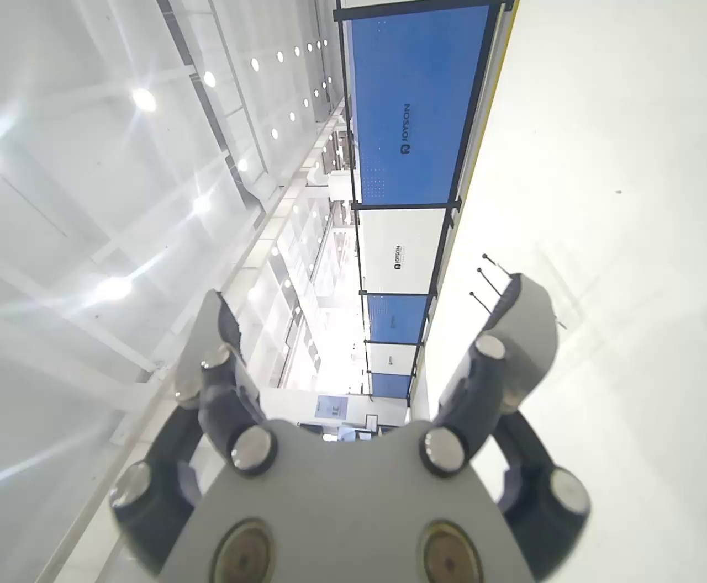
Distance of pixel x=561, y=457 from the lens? That's 0.215 metres.
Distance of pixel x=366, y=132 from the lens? That's 2.114 metres.
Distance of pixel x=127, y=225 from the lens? That's 2.525 metres.
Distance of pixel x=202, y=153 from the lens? That's 3.191 metres.
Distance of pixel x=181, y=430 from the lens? That's 0.073 metres.
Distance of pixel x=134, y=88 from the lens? That's 2.356 metres.
